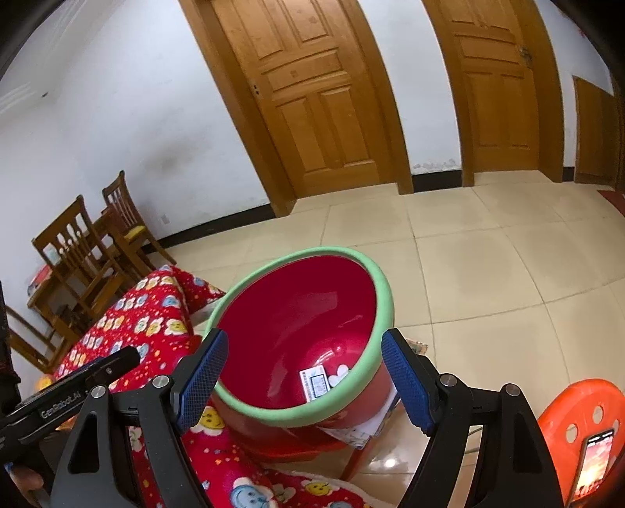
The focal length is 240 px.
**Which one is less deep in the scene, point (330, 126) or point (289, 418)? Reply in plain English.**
Looking at point (330, 126) and point (289, 418), what sits nearer the lens is point (289, 418).

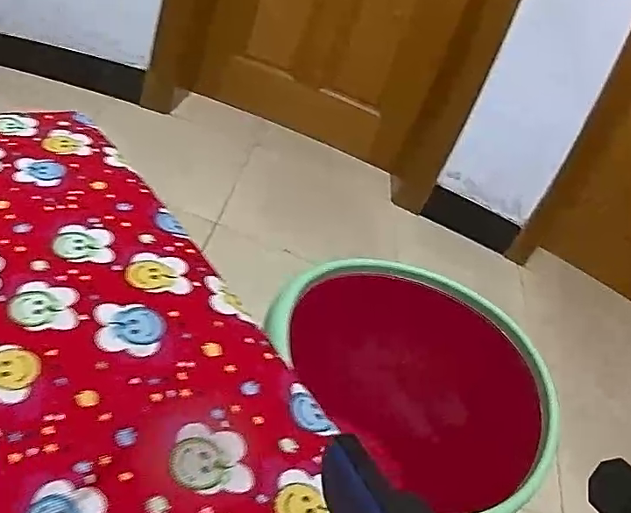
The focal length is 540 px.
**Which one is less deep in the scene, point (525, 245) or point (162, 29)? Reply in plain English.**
Looking at point (525, 245) and point (162, 29), what sits nearer the lens is point (162, 29).

